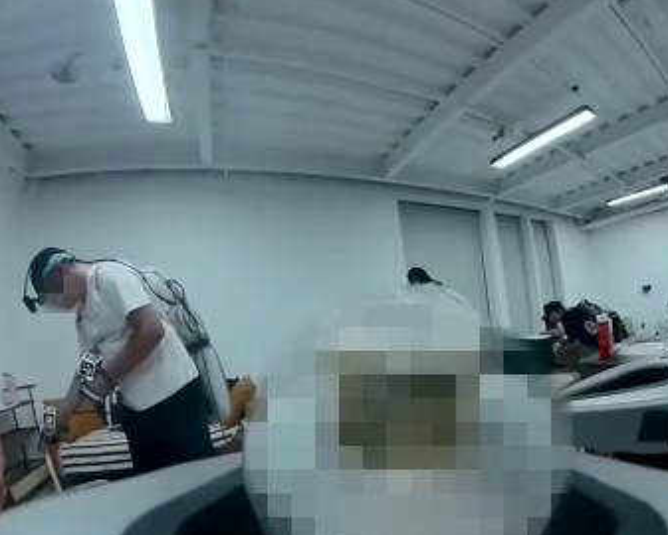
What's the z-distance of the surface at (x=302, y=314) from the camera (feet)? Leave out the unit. 10.4
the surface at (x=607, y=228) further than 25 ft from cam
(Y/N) N
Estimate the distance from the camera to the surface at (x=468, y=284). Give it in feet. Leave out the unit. 13.6
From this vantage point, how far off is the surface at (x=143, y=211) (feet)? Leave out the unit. 9.5
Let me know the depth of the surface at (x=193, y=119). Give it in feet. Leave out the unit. 8.5
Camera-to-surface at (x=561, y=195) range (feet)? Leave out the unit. 15.1
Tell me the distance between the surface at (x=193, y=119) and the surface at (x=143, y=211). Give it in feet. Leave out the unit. 3.3
